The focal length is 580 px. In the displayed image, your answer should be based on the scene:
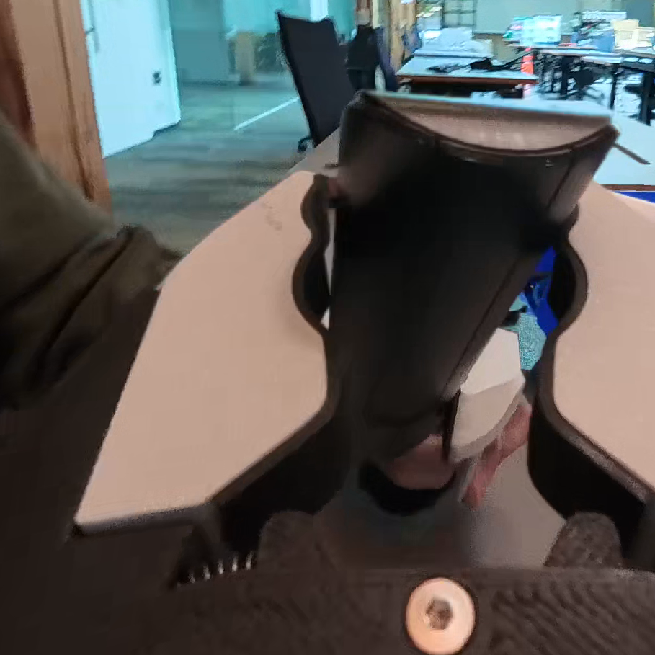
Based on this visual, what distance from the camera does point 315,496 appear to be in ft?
0.269

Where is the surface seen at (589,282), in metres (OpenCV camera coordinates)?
(0.043, -0.007, 0.088)

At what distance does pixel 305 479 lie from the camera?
78 mm

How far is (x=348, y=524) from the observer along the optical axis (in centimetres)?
34.0

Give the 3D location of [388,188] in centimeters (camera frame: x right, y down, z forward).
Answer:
(1.2, -2.6, 10.3)

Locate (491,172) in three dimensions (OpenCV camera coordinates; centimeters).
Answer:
(2.7, -2.6, 9.0)

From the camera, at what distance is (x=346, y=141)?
0.352 ft

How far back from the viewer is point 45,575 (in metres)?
0.068

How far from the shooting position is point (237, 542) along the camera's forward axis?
0.247 feet

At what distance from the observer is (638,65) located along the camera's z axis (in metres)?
3.915

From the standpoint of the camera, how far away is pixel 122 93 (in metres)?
4.741

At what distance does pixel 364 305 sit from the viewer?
13.1 cm
